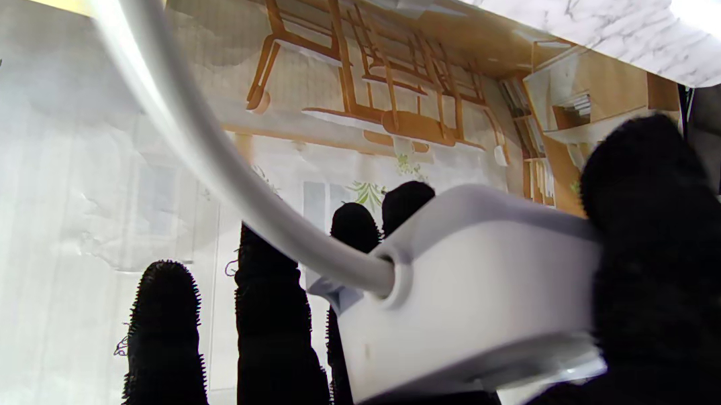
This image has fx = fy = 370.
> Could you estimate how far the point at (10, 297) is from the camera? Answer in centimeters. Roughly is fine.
41 centimeters
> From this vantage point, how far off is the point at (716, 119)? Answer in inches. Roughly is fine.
74 inches
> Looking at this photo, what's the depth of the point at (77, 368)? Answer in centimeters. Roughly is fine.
41 centimeters
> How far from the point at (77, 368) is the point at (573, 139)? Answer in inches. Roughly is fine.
48 inches
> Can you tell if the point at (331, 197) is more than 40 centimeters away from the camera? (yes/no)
Yes
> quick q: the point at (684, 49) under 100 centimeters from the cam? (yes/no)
Yes
